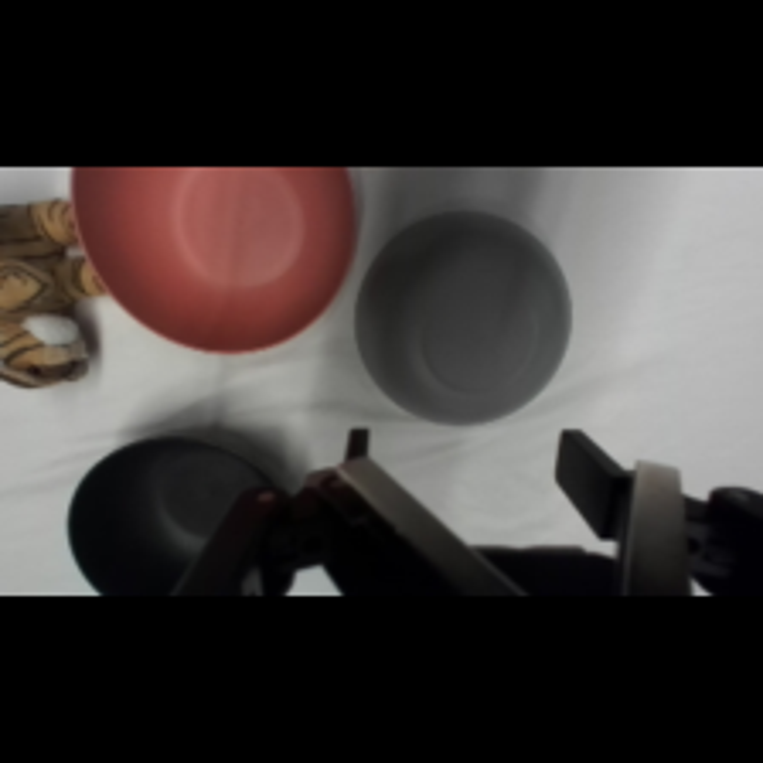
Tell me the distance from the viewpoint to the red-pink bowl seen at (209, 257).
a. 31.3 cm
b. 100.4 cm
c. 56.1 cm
a. 31.3 cm

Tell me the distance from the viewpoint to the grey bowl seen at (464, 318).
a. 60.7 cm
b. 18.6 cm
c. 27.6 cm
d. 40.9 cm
c. 27.6 cm

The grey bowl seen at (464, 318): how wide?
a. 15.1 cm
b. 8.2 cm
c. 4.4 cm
a. 15.1 cm

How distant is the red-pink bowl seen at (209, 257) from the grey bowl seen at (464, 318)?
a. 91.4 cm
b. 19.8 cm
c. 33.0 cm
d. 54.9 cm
b. 19.8 cm

